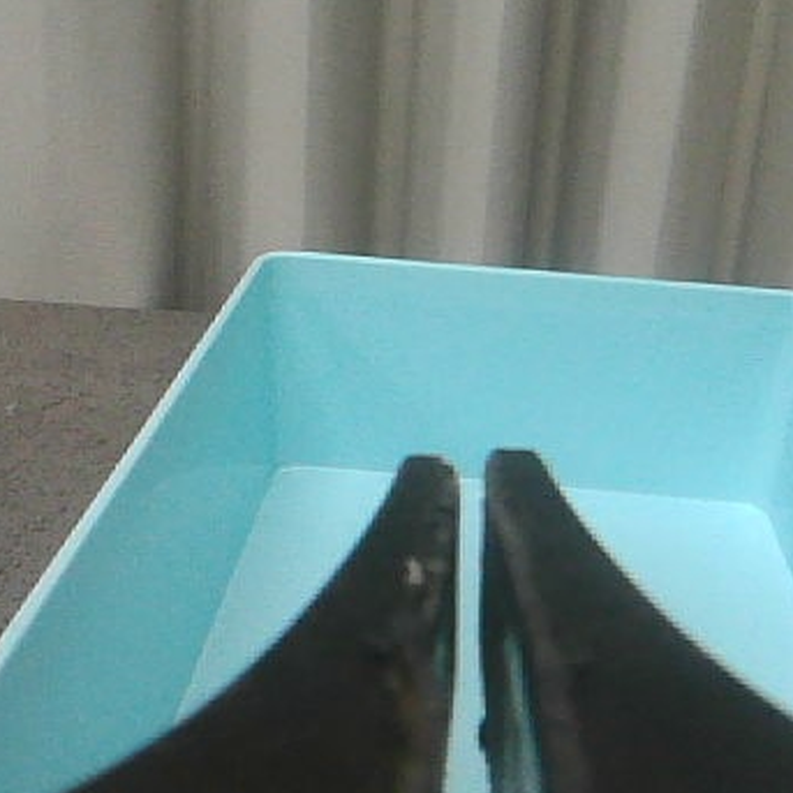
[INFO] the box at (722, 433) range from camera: 499mm
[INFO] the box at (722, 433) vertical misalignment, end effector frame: down 172mm
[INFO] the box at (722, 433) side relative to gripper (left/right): right
